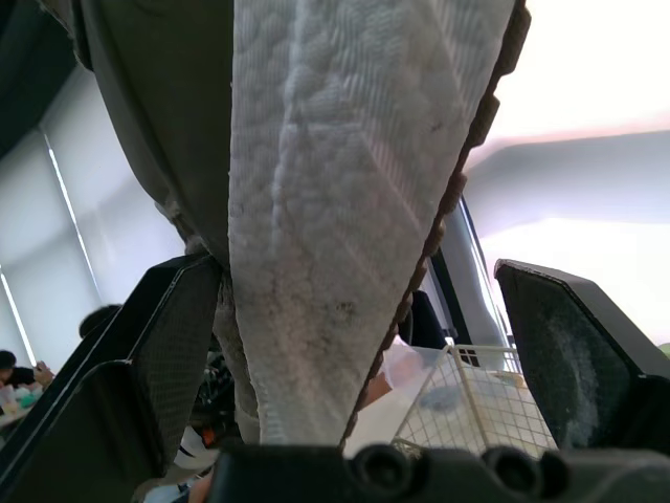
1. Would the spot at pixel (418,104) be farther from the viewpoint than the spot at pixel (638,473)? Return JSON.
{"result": true}
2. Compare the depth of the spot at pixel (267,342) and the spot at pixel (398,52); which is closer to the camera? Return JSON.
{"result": "spot at pixel (398,52)"}
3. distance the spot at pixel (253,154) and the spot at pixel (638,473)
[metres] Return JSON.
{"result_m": 0.08}
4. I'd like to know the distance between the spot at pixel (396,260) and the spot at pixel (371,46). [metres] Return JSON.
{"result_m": 0.05}
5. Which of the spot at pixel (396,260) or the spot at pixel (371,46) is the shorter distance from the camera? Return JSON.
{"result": "spot at pixel (371,46)"}
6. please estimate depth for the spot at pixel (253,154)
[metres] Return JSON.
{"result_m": 0.08}
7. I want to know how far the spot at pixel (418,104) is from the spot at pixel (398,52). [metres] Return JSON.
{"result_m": 0.01}
